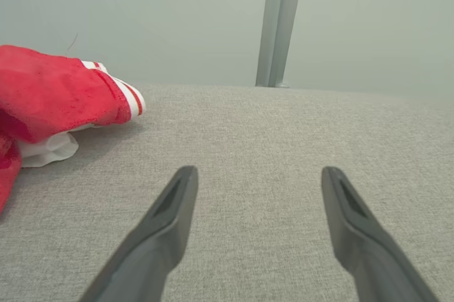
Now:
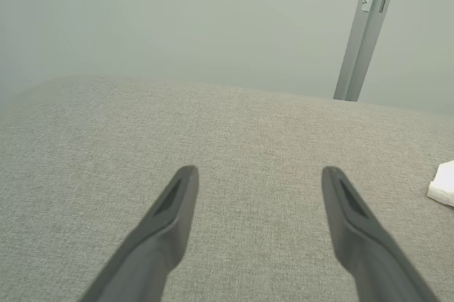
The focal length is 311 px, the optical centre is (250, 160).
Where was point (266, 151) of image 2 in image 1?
[147, 179]
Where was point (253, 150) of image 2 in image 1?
[128, 181]
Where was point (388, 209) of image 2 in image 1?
[313, 247]
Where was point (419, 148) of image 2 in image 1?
[348, 144]
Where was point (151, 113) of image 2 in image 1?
out of view
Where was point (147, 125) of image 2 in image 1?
out of view
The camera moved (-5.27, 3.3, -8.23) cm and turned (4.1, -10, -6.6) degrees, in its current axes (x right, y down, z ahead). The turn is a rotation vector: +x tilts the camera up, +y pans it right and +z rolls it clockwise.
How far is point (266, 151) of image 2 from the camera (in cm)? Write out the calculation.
Match in image 1: (147, 179)
Lens distortion: small
Without the rotation = (147, 179) rotated by (-4.1, 10, 6.6) degrees = (201, 192)
Disparity in x = 201 - 266 = -65 px
Pixels from centre = 201 - 250 = -49 px
Depth = (focal length * move right - pixels from centre * move ahead) / disparity = (311 * (-5.27) - (-49) * (-8.23)) / (-65) = (-1638.97 - 403.27) / (-65) = -2042.24 / (-65) = 31.4 cm
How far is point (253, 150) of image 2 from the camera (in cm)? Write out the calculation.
Match in image 1: (128, 181)
Lens distortion: small
Without the rotation = (128, 181) rotated by (-4.1, 10, 6.6) degrees = (184, 191)
Disparity in x = 184 - 253 = -69 px
Pixels from centre = 184 - 250 = -66 px
Depth = (focal length * move right - pixels from centre * move ahead) / disparity = (311 * (-5.27) - (-66) * (-8.23)) / (-69) = (-1638.97 - 543.18) / (-69) = -2182.15 / (-69) = 31.6 cm
